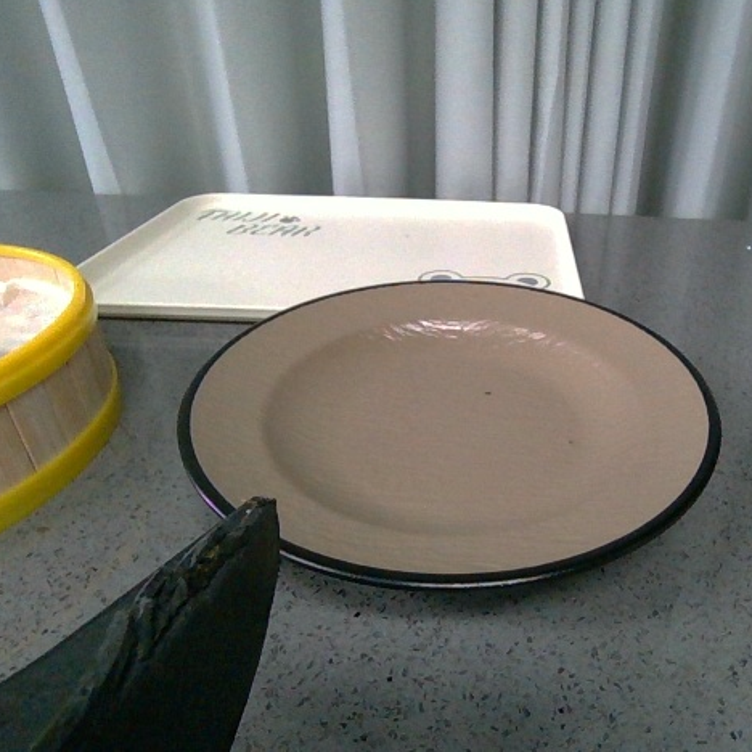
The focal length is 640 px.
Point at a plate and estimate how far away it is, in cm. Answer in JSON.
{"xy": [452, 434], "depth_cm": 30.0}
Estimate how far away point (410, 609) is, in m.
0.231
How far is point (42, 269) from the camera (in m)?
0.345
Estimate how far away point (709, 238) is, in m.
0.620
